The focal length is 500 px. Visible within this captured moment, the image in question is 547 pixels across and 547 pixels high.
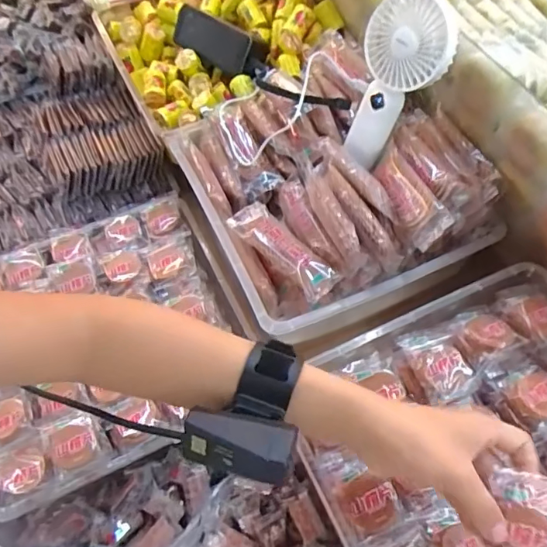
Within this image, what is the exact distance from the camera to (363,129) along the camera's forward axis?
544mm

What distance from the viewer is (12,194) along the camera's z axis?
0.675 metres

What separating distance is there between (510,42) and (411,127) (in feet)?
0.410

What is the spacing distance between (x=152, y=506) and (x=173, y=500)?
0.067 ft

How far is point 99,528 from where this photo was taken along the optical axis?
483mm

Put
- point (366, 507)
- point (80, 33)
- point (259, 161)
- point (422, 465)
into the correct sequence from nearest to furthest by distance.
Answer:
1. point (422, 465)
2. point (366, 507)
3. point (259, 161)
4. point (80, 33)

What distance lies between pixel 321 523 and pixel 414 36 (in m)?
0.473

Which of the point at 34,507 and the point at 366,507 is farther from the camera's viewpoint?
the point at 34,507

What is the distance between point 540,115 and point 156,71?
46.6cm

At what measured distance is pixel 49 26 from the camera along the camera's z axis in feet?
2.611

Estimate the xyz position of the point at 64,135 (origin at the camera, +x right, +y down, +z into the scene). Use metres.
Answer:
(-0.279, -0.184, 0.674)

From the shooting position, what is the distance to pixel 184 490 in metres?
0.490

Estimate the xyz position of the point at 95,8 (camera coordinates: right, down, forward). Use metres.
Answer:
(-0.267, -0.398, 0.758)

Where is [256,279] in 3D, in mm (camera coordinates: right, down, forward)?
(-17, 6, 526)

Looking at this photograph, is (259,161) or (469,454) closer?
(469,454)

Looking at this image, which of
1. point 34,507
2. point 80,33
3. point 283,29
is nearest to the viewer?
point 34,507

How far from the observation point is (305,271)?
1.632 feet

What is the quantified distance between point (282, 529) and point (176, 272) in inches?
11.50

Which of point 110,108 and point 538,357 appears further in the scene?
point 110,108

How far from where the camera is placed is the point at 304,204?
0.531 m

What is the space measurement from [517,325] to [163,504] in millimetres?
385

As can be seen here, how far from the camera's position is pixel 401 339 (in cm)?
48.1

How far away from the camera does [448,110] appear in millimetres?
562
